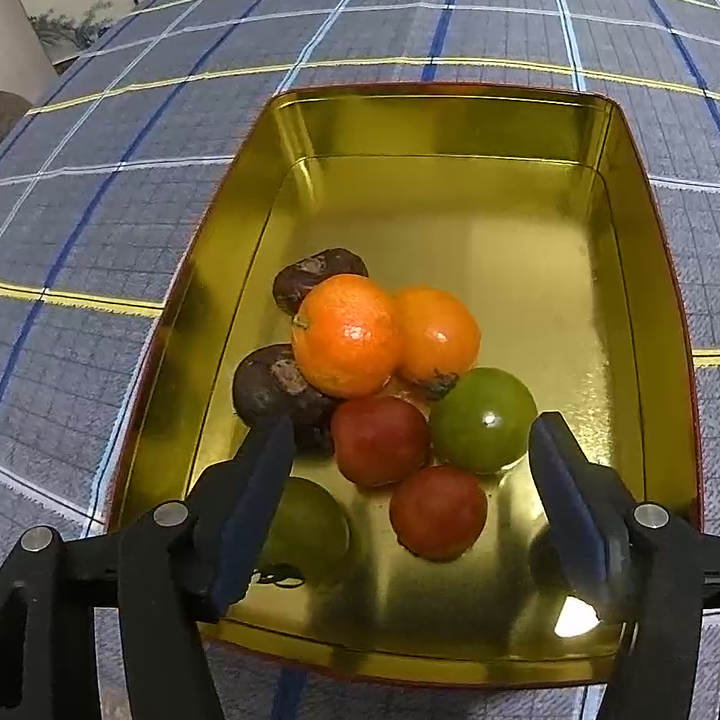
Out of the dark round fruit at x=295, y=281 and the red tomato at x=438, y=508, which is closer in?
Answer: red tomato
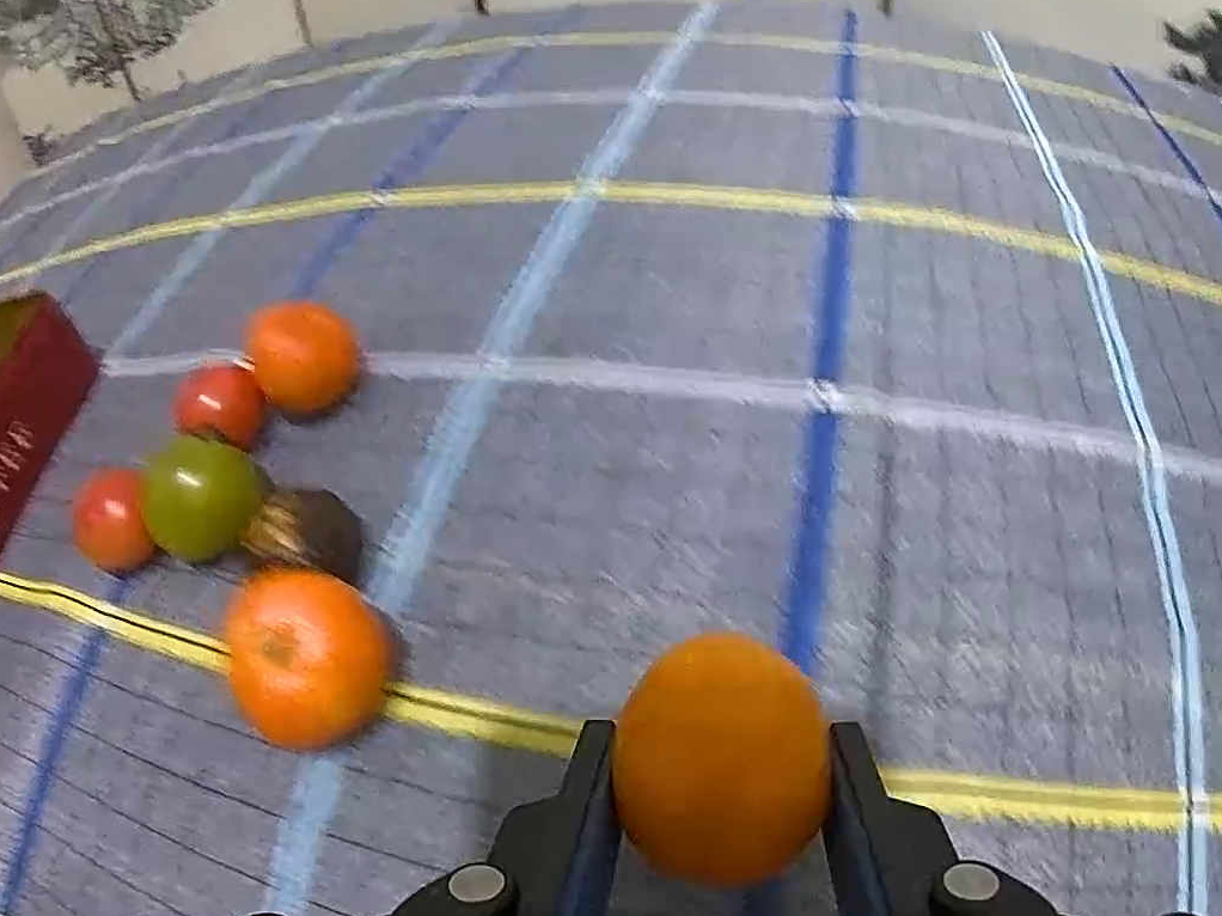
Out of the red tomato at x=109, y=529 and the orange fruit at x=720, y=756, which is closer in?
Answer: orange fruit
